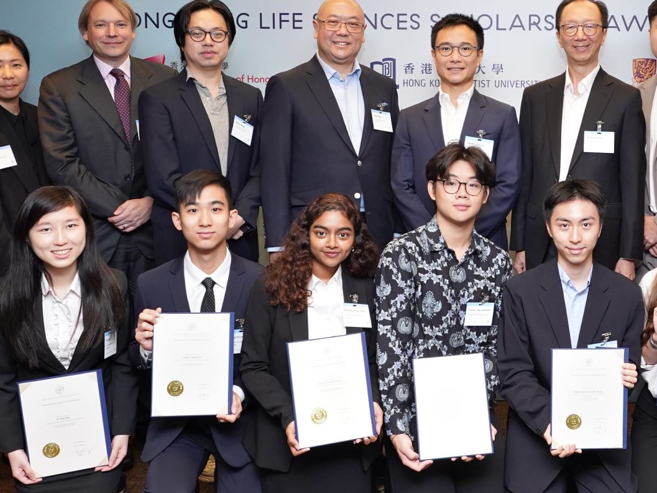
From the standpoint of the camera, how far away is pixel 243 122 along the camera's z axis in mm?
4364

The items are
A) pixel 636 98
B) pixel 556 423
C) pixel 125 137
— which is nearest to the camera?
pixel 556 423

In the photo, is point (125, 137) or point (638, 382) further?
point (125, 137)

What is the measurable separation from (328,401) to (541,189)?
155 cm

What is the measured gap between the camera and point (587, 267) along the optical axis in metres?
3.22

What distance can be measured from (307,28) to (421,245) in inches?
90.5

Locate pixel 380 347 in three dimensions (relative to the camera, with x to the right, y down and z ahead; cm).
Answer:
(20, 38, 330)

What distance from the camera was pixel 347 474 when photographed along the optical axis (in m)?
3.32

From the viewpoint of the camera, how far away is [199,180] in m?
3.41

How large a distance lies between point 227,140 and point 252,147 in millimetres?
122

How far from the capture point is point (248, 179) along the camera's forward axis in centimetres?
441

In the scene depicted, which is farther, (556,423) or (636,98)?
(636,98)

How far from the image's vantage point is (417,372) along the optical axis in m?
3.06

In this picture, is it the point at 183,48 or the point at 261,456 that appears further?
the point at 183,48

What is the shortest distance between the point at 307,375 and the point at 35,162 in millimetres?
2247

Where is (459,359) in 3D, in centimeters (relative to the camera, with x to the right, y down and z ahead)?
(46, 40, 304)

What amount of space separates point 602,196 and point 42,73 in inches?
144

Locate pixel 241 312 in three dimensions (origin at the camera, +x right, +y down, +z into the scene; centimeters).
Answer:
(-32, 25, 351)

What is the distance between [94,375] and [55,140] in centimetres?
159

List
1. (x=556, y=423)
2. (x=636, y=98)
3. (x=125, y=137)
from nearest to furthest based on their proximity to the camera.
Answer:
(x=556, y=423) < (x=636, y=98) < (x=125, y=137)

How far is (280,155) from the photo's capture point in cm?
418

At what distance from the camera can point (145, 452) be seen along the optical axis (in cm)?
350

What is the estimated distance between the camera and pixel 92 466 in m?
3.33
